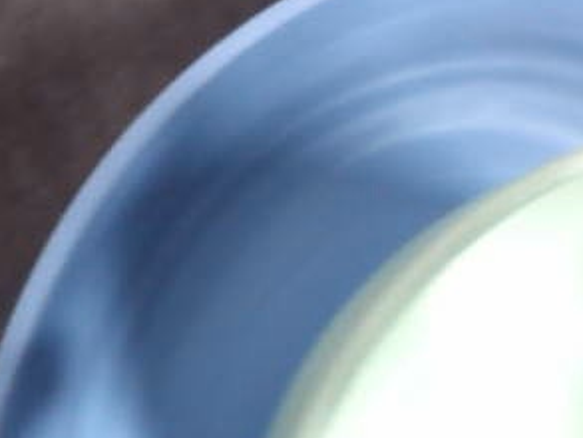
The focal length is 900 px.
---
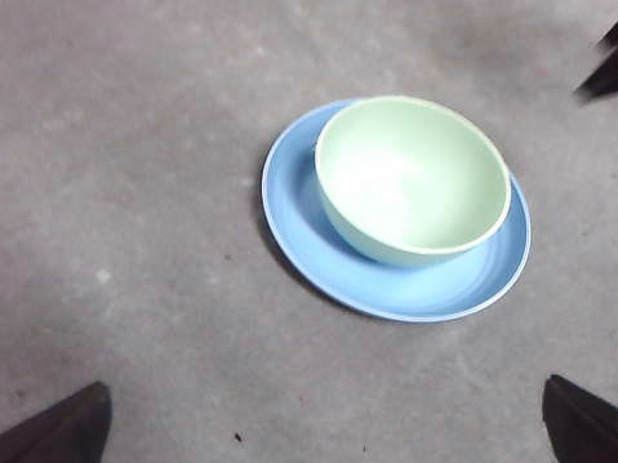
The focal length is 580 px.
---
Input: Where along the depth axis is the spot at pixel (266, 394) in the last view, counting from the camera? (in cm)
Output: 35.2cm.
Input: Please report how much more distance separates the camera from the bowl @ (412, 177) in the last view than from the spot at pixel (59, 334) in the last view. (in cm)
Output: 10.8cm.
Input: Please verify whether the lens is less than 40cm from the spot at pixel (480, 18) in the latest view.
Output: No.
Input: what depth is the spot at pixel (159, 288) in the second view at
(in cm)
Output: 38.2cm.
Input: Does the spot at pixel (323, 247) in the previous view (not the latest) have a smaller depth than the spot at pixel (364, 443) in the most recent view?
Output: Yes.
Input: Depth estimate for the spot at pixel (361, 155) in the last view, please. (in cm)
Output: 45.4cm.
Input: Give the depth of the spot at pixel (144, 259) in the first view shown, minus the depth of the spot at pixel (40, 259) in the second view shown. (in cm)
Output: -23.3cm.
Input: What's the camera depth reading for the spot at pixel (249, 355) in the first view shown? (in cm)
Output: 16.3cm.
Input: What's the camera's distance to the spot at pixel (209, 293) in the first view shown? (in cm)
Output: 15.9cm.
